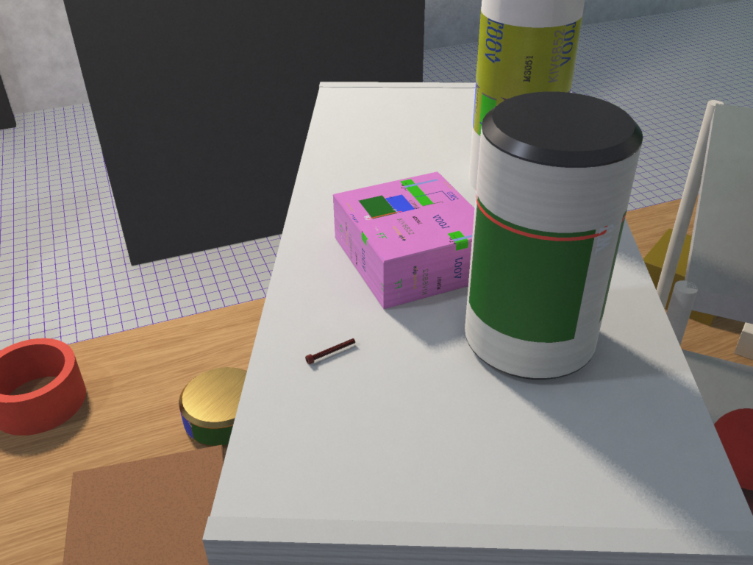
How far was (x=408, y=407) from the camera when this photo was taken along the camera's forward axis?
345 mm

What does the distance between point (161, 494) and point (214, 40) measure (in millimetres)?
1439

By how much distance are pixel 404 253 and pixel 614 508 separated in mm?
161

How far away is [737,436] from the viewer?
649 millimetres

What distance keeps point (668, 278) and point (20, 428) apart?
0.683 meters

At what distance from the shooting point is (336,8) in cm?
188.7

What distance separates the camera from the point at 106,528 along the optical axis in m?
0.599

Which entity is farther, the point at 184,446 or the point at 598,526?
the point at 184,446

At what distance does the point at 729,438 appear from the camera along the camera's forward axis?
2.141ft

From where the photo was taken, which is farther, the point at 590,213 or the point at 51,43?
the point at 51,43

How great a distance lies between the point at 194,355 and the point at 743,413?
1.868 ft

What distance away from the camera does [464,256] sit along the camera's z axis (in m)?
0.403

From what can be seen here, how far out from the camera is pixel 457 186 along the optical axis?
0.509m

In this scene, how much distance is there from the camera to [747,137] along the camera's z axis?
611 millimetres

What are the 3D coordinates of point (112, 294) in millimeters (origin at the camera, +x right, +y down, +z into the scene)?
(-706, 32, 1988)

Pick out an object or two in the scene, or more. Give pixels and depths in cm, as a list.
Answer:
- box [407, 237]: 40.1 cm

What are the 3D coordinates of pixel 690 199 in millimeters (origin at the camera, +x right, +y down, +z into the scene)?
(305, -81, 719)

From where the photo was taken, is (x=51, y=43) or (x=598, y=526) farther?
(x=51, y=43)
